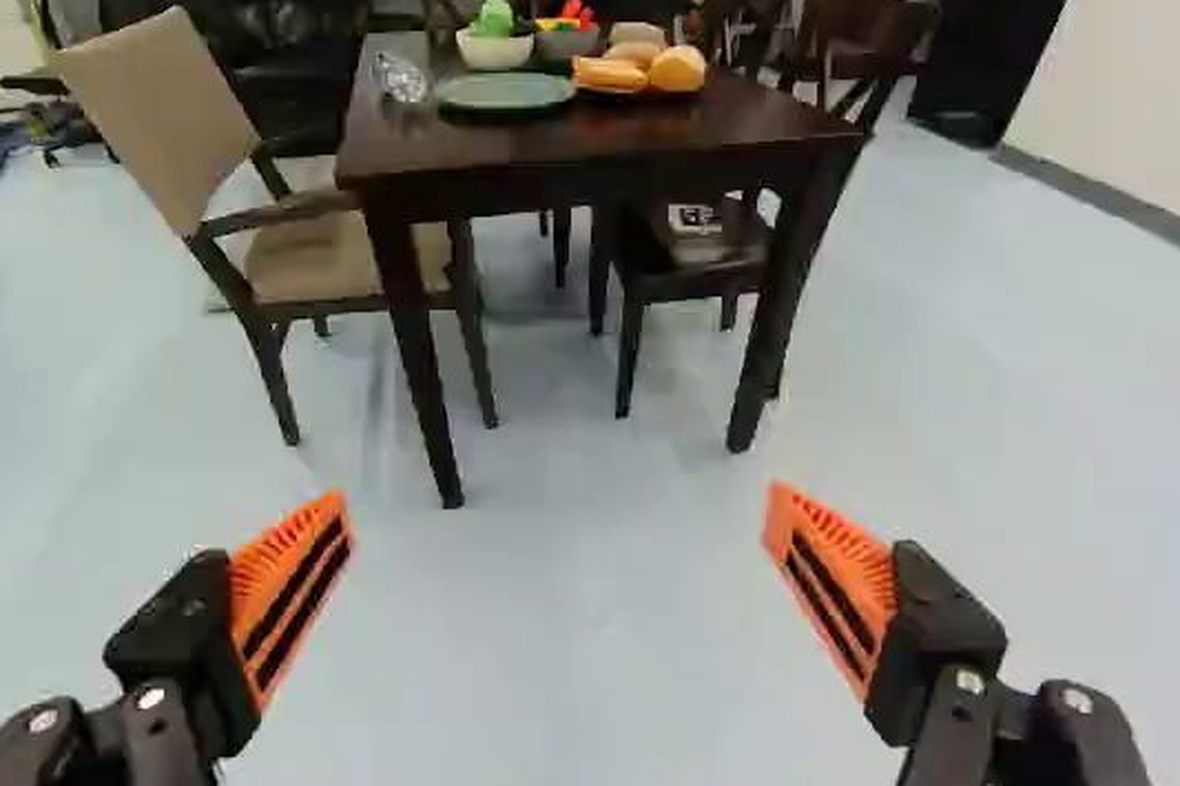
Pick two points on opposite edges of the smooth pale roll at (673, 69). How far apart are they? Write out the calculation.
True size ≈ 9.4 cm
Opposite edges: (649, 69), (705, 69)
Apparent size = 705 - 649 = 56 px
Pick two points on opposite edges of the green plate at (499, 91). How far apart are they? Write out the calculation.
True size ≈ 24.0 cm
Opposite edges: (435, 91), (574, 91)
Apparent size = 574 - 435 = 139 px
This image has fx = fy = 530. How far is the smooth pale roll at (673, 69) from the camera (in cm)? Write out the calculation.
Distance from the camera = focal length × true size / apparent size = 530 × 9.4 / 56 = 89.0 cm
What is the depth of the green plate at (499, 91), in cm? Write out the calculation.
Distance from the camera = focal length × true size / apparent size = 530 × 24.0 / 139 = 91.5 cm
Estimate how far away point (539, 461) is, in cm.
121.5
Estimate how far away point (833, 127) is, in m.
0.811
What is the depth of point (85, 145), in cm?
301.0
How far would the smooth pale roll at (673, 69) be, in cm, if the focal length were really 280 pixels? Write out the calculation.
Distance from the camera = focal length × true size / apparent size = 280 × 9.4 / 56 = 47.0 cm
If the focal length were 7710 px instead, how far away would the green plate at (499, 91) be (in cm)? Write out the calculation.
Distance from the camera = focal length × true size / apparent size = 7710 × 24.0 / 139 = 1331.2 cm
